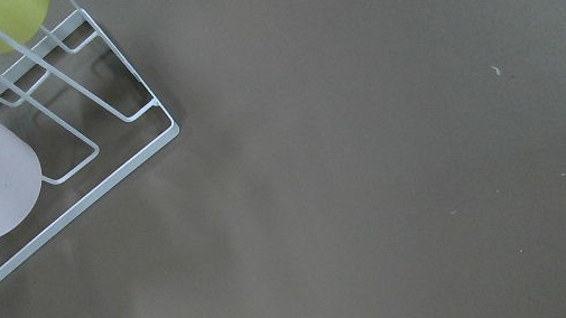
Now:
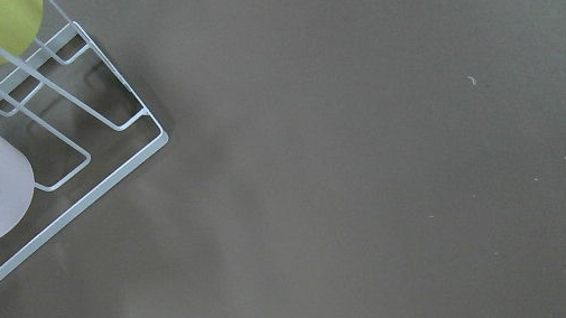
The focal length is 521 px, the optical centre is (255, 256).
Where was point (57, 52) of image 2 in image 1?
[64, 39]
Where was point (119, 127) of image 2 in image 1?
[128, 118]
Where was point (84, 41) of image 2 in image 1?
[92, 29]
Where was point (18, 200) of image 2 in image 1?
[25, 194]
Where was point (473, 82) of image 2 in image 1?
[497, 72]
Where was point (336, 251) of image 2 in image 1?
[353, 247]
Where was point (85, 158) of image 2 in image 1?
[93, 150]
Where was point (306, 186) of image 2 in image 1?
[322, 180]
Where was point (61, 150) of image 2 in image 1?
[68, 142]
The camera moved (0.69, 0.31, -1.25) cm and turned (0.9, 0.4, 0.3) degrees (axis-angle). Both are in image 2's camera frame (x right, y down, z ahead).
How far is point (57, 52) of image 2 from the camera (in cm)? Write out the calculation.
Same point in image 1: (64, 39)
Lens distortion: small
Without the rotation = (64, 39) rotated by (-0.9, -0.4, -0.3) degrees = (60, 49)
Shift in x = 60 - 57 = 3 px, too small to triangulate
Depth ≈ 43.4 cm
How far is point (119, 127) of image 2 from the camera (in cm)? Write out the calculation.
Same point in image 1: (128, 118)
Lens distortion: small
Without the rotation = (128, 118) rotated by (-0.9, -0.4, -0.3) degrees = (124, 127)
Shift in x = 124 - 119 = 5 px, too small to triangulate
Depth ≈ 40.5 cm
